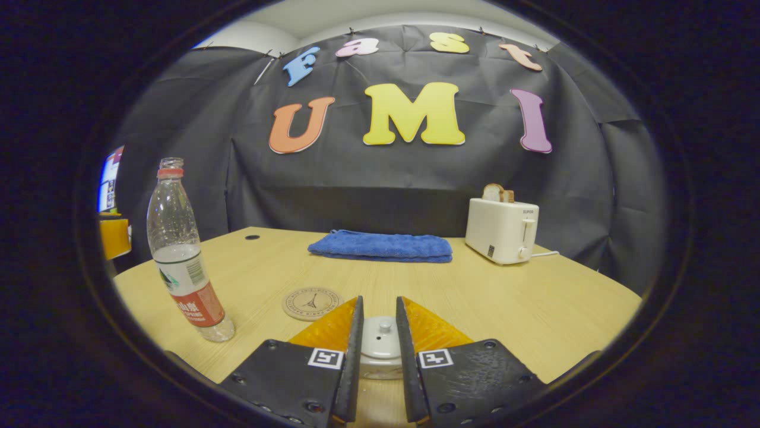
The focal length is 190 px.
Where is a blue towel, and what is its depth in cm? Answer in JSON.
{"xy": [347, 244], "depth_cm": 48.5}
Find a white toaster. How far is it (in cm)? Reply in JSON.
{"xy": [502, 222], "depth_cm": 38.6}
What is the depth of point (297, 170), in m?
0.686
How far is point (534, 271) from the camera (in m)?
0.335
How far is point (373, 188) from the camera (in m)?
0.648
